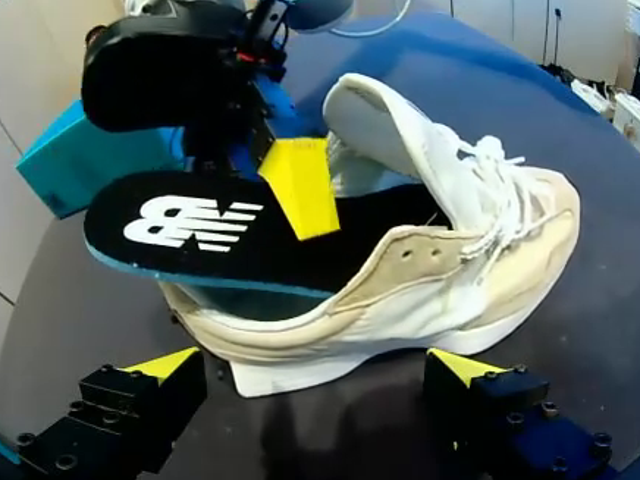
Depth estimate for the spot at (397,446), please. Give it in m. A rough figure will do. ~0.15m.
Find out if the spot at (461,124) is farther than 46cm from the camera No.
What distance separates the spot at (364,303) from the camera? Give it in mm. ~128mm.
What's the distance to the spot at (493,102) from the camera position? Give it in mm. ~354mm.
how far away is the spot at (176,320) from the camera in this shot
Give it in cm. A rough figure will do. ~24cm.
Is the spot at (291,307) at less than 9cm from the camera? No.
